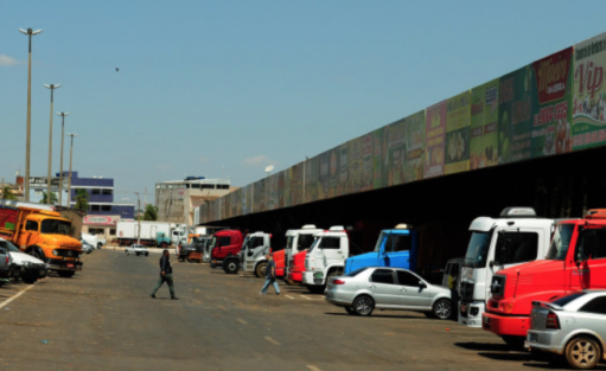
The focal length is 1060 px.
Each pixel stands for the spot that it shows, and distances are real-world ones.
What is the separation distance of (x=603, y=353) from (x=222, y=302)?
20.3 m

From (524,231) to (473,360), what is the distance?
16.1ft

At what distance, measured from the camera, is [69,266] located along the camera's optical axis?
5397cm

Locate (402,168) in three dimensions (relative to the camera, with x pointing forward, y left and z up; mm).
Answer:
(44403, -4181, 697)

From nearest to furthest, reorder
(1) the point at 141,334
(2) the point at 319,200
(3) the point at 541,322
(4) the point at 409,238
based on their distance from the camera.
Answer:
(3) the point at 541,322, (1) the point at 141,334, (4) the point at 409,238, (2) the point at 319,200

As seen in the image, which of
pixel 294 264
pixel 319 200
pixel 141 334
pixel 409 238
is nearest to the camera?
pixel 141 334

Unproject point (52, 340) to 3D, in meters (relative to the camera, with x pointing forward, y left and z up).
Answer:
(21.51, 5.08, -3.15)

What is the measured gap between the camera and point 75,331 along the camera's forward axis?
2406 cm

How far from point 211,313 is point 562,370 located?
14452mm

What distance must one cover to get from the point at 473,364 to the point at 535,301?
178cm

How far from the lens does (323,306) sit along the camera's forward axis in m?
38.0

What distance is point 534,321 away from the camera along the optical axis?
19.9 m

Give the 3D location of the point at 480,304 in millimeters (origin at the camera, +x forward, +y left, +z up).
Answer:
(24298, -4095, -2730)

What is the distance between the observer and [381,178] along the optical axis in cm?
4781

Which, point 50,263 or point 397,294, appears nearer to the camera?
point 397,294

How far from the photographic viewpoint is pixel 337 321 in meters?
30.0

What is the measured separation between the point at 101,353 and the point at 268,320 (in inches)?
414

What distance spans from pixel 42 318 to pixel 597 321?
48.5ft

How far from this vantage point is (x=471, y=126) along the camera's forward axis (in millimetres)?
35993

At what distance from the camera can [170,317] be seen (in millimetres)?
29520

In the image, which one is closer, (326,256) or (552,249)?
(552,249)

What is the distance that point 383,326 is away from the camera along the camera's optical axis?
28.9 meters

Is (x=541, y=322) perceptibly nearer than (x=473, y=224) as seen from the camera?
Yes
